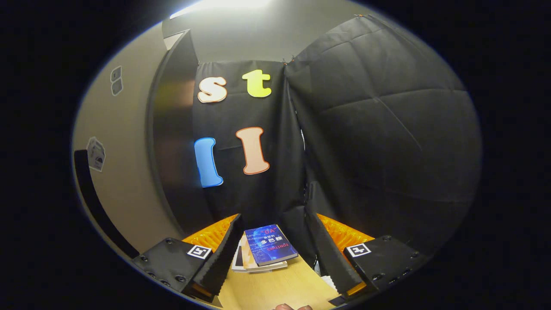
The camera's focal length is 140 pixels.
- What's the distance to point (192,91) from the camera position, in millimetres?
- 454 millimetres
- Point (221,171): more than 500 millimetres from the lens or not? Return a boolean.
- true
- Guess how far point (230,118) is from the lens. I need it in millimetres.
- 779 millimetres
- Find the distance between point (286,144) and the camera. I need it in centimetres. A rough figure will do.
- 90 centimetres
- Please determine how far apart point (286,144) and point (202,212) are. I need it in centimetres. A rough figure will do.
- 67 centimetres
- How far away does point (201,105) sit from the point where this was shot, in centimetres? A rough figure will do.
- 69 centimetres
